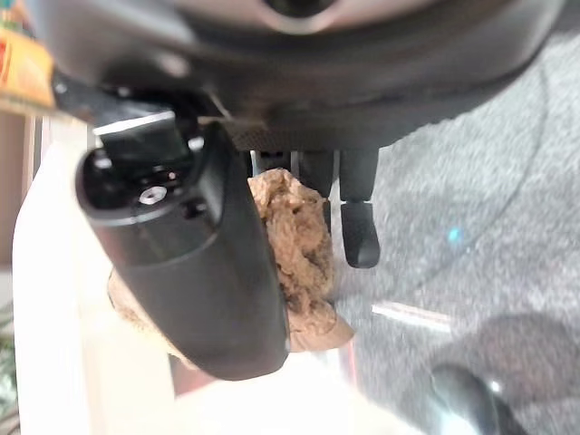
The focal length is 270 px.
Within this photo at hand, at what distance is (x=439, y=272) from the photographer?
46.9 cm

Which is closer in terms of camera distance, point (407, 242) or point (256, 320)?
point (256, 320)

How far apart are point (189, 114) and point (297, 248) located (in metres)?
0.059

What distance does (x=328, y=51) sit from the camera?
4.4 centimetres

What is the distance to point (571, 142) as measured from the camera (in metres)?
0.369

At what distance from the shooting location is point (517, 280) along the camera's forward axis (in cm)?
40.3

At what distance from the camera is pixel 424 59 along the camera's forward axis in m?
0.046

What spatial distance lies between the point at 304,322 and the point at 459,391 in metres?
0.485

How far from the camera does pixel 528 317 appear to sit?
1.280 feet

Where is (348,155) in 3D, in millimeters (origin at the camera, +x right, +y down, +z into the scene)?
(25, -30, 116)

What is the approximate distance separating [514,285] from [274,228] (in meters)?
0.465

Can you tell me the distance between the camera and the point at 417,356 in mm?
483

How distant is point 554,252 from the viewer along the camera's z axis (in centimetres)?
37.9

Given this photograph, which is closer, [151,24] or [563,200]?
[151,24]

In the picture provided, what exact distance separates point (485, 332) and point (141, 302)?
0.514m

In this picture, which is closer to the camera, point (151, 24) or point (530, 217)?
point (151, 24)

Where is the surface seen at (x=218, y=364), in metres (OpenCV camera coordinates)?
(-0.022, 0.043, 0.083)

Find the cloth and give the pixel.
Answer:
[301, 246]
